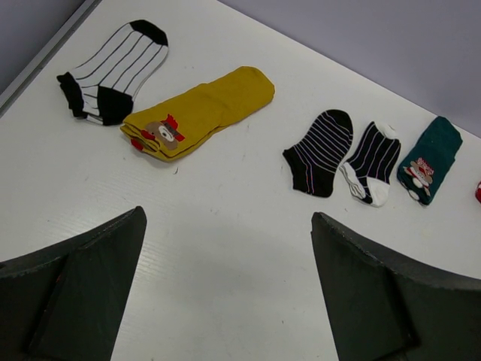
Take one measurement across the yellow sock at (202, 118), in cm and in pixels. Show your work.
True span ≈ 8.1 cm
Endpoints: (189, 90), (210, 136)
Span in the image = √((210 - 189)² + (136 - 90)²) = 51 px
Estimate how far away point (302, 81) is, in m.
0.570
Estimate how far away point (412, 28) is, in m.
0.534
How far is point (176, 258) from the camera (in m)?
0.362
